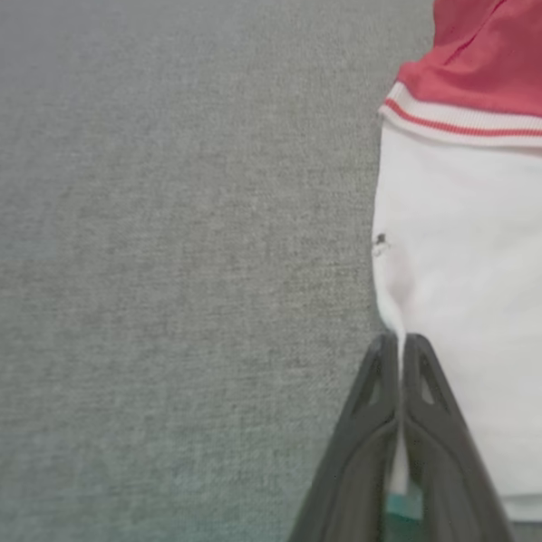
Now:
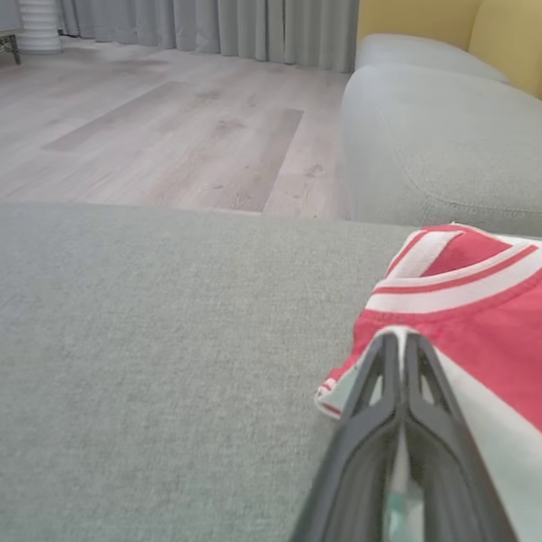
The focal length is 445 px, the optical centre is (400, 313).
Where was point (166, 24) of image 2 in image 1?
out of view
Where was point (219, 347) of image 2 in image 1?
[203, 137]
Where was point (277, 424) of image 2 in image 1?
[301, 233]
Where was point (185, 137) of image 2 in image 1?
out of view
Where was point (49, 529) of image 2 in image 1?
out of view
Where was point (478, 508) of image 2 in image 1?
on the gripper
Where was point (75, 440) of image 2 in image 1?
[11, 272]
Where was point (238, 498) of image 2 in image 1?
[257, 336]
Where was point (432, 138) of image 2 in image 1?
out of view
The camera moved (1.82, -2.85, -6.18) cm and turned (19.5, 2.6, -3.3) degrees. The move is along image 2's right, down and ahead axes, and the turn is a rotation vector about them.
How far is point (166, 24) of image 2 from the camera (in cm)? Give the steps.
Same point in image 1: out of view, so can't triangulate
Depth by eye: about 297.1 cm
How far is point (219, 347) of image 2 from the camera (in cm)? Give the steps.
Same point in image 1: (203, 137)
Lens distortion: small
Corrected for the turn = (203, 137) rotated by (-19.5, -2.6, 3.3) degrees = (200, 284)
Shift in y = 284 - 347 = -63 px
Pixels from centre = 284 - 313 = -29 px
Depth = (focal length * move down - pixels from centre * move ahead) / shift = (445 * (-2.85) - (-29) * (-6.18)) / (-63) = (-1268.25 - 179.22) / (-63) = -1447.47 / (-63) = 23.0 cm
